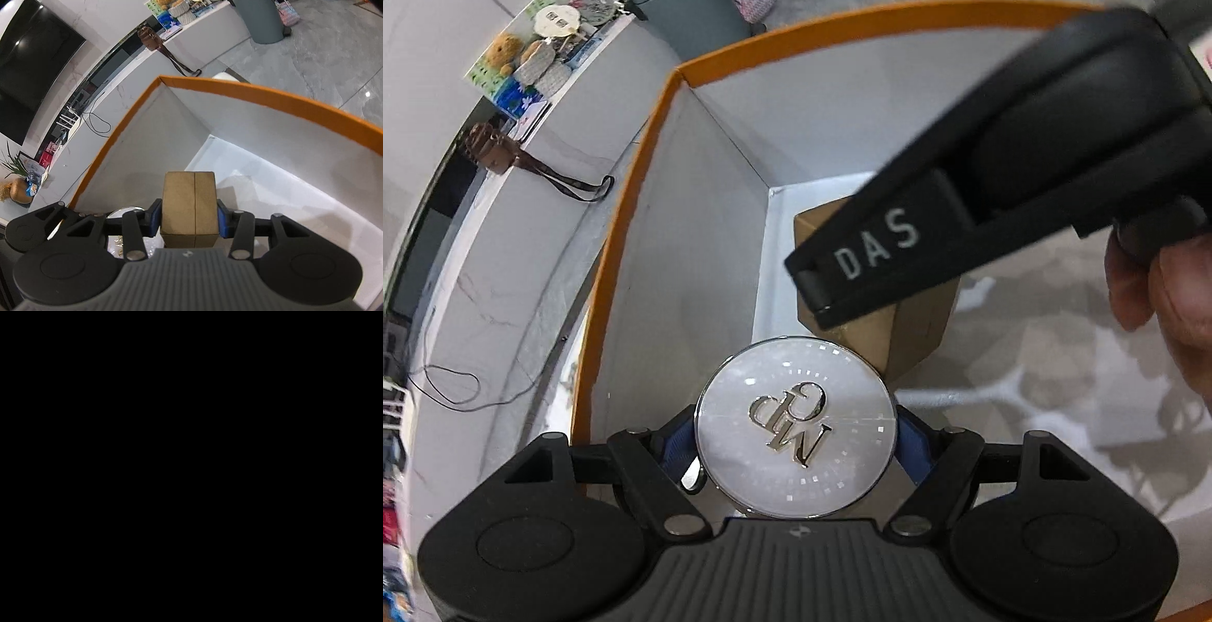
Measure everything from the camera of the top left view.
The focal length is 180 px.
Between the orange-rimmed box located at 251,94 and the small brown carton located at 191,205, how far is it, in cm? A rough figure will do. 8
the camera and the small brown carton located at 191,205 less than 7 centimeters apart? no
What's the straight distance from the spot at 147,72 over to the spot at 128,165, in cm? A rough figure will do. 106
